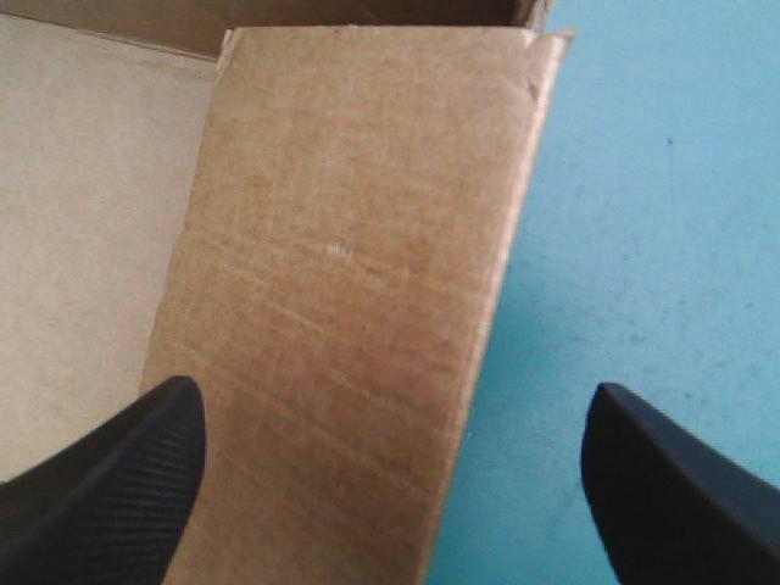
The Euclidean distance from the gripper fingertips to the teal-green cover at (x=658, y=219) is 13.8 cm.
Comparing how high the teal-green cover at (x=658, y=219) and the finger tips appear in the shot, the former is higher.
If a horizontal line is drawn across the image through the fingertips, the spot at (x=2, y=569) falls below it.
